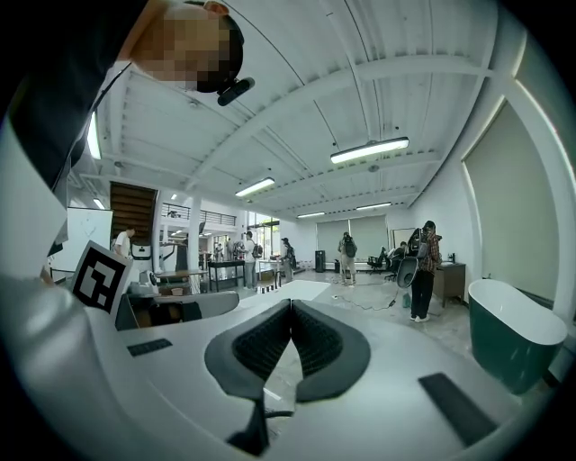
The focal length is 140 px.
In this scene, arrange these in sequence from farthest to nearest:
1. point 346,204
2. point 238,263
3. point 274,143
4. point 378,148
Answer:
point 346,204
point 238,263
point 274,143
point 378,148

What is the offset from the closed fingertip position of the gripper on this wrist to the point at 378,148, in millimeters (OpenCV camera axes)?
(1243, -1260, 1452)

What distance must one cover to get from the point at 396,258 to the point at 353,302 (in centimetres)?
244.7

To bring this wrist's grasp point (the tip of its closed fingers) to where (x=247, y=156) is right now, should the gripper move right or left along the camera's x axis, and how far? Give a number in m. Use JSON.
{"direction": "left", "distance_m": 0.817}

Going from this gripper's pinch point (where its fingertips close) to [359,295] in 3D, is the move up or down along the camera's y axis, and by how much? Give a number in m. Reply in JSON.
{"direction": "down", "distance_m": 1.494}

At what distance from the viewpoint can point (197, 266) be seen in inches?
123.45

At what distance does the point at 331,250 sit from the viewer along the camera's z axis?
551.6 cm

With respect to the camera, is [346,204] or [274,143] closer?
[274,143]

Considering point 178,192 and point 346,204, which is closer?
point 178,192

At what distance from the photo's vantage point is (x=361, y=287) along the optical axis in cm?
360.1

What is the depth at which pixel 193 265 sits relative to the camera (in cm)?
306.8

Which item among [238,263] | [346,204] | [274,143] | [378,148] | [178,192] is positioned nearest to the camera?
[378,148]

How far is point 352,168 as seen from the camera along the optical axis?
101.89 inches

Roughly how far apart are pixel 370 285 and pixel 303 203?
11.914ft

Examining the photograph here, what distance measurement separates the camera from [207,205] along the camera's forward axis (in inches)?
189.67

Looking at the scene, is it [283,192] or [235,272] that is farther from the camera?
[235,272]

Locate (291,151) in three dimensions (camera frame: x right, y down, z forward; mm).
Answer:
(-2, -1453, 2223)

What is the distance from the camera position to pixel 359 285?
3.786 m

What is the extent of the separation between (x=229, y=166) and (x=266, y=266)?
382.2cm

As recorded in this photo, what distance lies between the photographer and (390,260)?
4.182m

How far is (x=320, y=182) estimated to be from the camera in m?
2.989

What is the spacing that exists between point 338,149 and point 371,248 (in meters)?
4.059

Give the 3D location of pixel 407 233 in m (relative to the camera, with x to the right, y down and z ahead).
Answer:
(4.247, 0.019, 4.118)

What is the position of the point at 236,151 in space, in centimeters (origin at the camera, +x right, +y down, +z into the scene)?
(-97.9, -145.1, 212.4)

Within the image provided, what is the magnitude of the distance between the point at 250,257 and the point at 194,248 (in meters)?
1.561

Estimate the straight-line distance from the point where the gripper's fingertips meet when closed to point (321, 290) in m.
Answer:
2.106

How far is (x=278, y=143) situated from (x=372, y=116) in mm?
1471
